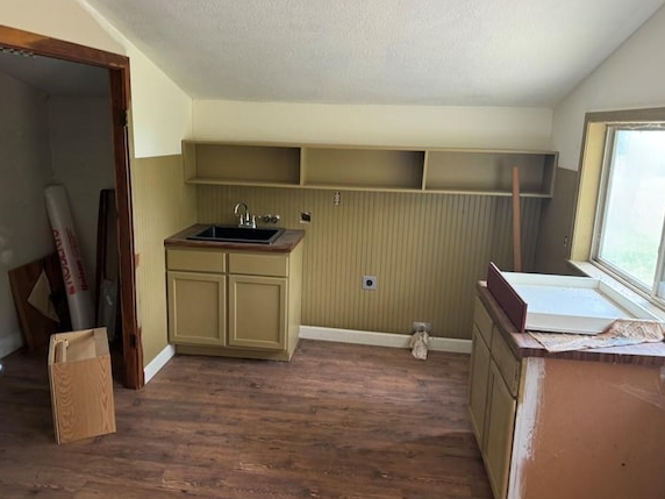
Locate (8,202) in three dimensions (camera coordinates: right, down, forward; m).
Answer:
(-2.25, -0.32, 3.44)

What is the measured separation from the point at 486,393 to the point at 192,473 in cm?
144

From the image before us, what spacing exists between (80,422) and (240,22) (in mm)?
2210

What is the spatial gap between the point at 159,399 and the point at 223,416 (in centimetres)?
45

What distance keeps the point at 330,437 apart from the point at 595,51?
2450 millimetres

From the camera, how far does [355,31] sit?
256cm

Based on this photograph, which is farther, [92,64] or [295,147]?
[295,147]

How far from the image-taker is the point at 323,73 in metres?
3.12

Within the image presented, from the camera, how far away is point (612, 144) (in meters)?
2.81

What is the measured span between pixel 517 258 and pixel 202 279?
2.10m

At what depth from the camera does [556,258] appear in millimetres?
3236

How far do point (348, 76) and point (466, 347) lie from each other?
7.06 ft

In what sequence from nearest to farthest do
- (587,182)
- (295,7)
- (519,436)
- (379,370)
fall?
(519,436), (295,7), (587,182), (379,370)

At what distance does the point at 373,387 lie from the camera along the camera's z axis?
3260mm

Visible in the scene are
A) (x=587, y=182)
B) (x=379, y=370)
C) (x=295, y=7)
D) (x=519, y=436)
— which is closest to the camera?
(x=519, y=436)

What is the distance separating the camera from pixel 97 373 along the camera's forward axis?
258 cm

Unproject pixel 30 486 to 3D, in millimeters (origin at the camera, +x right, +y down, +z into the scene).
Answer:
(-1362, 1070, 2255)

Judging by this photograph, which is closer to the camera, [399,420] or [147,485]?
[147,485]

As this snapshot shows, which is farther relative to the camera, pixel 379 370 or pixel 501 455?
pixel 379 370

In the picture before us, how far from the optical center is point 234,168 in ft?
12.5

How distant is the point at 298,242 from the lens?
11.5 ft

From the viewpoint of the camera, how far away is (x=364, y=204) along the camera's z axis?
3739 millimetres

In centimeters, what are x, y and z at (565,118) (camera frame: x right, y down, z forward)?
(149, -84, 325)
